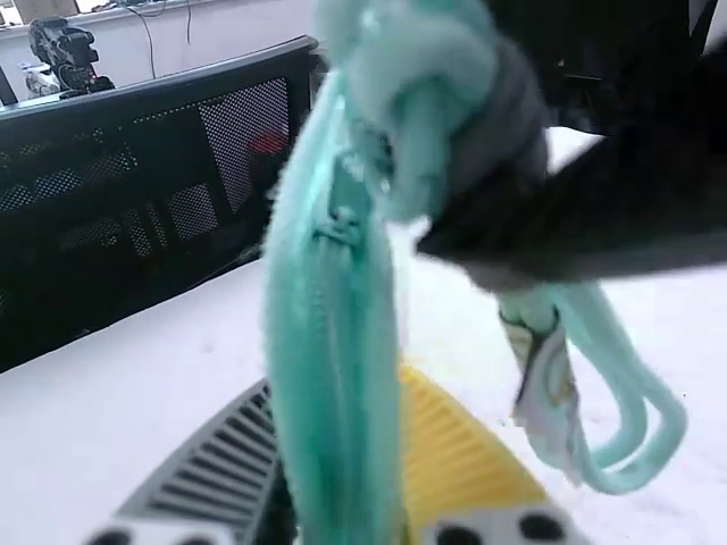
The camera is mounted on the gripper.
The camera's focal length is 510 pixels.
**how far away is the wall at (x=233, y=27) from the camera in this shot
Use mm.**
Approximately 1909 mm.

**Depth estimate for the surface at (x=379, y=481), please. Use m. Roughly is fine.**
About 0.09 m from the camera.

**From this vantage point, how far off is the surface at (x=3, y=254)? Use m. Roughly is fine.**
Its depth is about 0.51 m.

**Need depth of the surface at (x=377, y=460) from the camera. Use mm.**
The surface at (x=377, y=460) sits about 89 mm away.

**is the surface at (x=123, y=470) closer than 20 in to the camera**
yes

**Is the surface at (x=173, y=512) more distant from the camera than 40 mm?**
yes

